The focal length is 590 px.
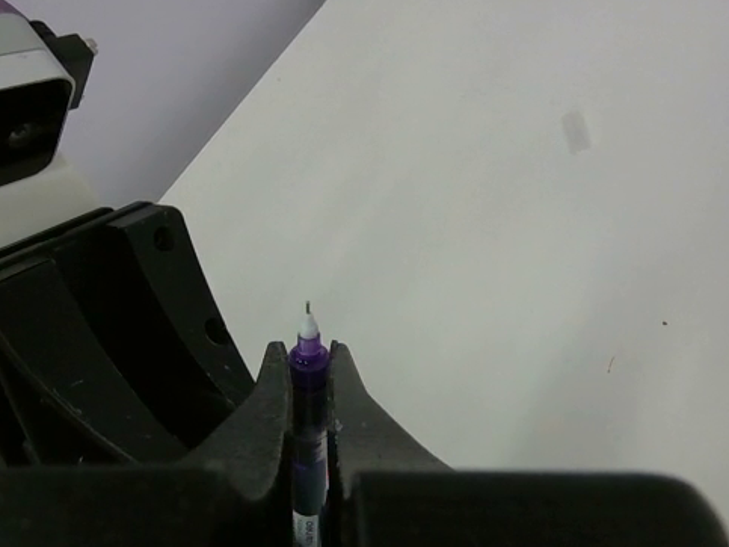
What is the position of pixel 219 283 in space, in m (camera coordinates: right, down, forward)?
(-0.145, 0.010, 0.579)

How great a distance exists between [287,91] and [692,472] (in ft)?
1.886

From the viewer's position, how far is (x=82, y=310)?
0.161m

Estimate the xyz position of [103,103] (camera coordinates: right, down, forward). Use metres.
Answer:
(-0.305, -0.198, 0.665)

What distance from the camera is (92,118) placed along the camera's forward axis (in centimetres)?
66.2

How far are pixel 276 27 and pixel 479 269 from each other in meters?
0.538

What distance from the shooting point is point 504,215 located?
1.652ft

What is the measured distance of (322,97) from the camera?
689 millimetres

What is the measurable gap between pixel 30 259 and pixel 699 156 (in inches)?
18.90

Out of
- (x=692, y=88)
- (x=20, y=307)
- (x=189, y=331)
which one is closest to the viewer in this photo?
(x=20, y=307)

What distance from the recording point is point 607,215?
47.0 cm

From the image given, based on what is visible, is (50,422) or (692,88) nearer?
(50,422)

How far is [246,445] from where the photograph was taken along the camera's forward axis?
0.085 metres

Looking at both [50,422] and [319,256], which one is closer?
[50,422]

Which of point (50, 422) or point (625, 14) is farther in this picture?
point (625, 14)

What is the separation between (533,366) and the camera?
0.423 metres

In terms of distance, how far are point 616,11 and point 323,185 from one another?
33.4 cm

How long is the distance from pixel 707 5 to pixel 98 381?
62.4cm

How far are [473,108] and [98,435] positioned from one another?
523 millimetres

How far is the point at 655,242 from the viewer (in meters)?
0.443

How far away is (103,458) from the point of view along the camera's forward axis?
145mm

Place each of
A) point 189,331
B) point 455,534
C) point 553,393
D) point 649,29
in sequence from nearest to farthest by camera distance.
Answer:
point 455,534
point 189,331
point 553,393
point 649,29

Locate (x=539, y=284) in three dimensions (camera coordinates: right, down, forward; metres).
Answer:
(0.132, 0.009, 0.457)
